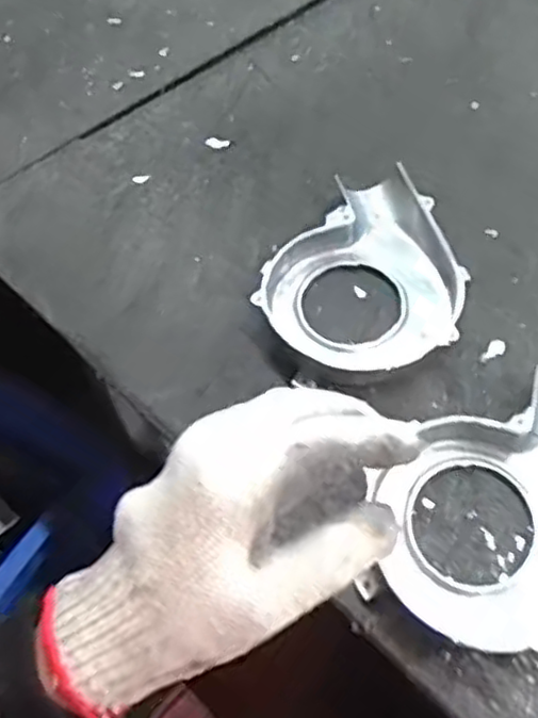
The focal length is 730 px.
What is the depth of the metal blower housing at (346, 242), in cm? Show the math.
Edges: (271, 329), (444, 234)
True size ≈ 15.7 cm
Size in pixels = √((444 − 271)² + (329 − 234)²) = 197 px
Depth = focal length × true size ÷ size in pixels = 730 × 15.7 ÷ 197 = 58.2 cm
